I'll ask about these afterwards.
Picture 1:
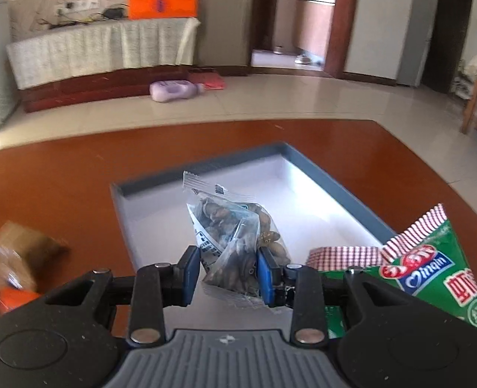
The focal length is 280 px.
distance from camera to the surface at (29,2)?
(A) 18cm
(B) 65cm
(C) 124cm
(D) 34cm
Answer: (C) 124cm
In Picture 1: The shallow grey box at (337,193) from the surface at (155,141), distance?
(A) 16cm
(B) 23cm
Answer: (B) 23cm
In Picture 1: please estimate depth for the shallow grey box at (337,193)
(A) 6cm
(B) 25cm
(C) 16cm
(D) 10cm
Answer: (B) 25cm
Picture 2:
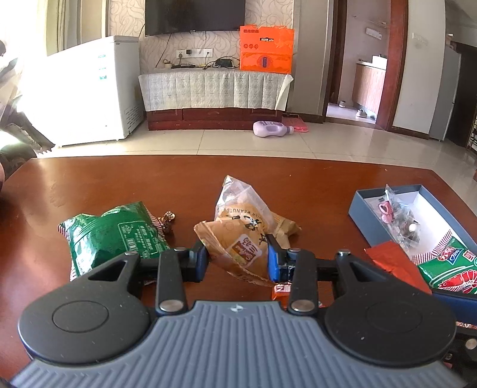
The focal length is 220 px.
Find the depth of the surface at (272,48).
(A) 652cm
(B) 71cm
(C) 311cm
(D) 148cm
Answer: (D) 148cm
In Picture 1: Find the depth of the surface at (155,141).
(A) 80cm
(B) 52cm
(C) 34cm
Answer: (C) 34cm
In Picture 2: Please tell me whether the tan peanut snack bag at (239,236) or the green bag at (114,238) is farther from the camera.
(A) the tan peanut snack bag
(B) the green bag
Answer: (B) the green bag
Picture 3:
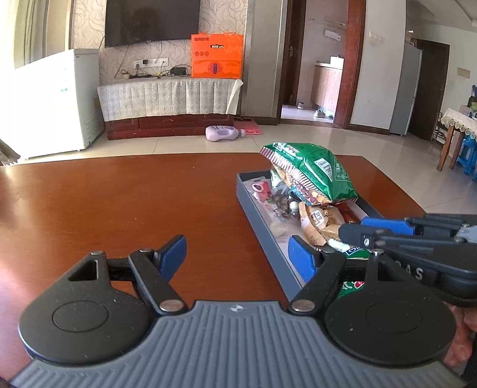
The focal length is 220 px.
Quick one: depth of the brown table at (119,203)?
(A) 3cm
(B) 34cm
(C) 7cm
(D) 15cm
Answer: (B) 34cm
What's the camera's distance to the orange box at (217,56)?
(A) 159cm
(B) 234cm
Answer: (A) 159cm
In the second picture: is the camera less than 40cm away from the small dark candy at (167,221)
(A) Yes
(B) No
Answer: (A) Yes
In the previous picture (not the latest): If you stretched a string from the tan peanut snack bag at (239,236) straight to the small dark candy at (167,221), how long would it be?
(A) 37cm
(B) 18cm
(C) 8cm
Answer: (B) 18cm
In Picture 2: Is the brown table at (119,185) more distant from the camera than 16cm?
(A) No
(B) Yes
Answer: (B) Yes
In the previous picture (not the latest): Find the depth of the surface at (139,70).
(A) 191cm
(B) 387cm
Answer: (A) 191cm
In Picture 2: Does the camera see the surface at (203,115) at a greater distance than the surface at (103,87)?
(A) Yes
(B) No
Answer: (A) Yes
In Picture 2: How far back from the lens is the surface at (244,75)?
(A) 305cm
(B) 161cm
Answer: (B) 161cm
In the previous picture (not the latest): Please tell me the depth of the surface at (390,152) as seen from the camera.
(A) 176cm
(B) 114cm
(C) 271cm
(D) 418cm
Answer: (A) 176cm
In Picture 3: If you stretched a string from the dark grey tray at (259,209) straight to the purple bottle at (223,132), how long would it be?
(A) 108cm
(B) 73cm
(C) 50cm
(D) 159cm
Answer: (D) 159cm
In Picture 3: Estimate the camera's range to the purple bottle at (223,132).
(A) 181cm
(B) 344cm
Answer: (A) 181cm
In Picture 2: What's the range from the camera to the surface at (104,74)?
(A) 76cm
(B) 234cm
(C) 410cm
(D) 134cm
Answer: (D) 134cm
